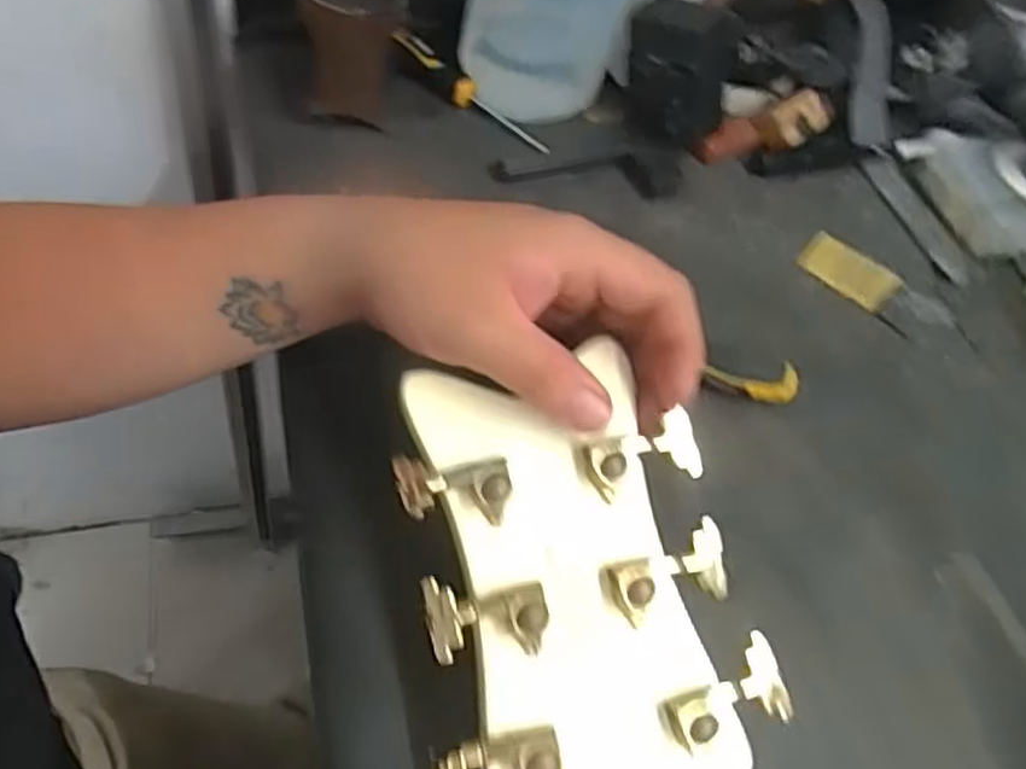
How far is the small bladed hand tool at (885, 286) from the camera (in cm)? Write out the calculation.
Edge pixels: (810, 239), (955, 327)
Real size across the view ≈ 9.9 cm
Size in pixels = √((955 − 810)² + (327 − 239)²) = 170 px
Focal length ≈ 810 px
Distance = focal length × real size / size in pixels = 810 × 9.9 / 170 = 47.2 cm
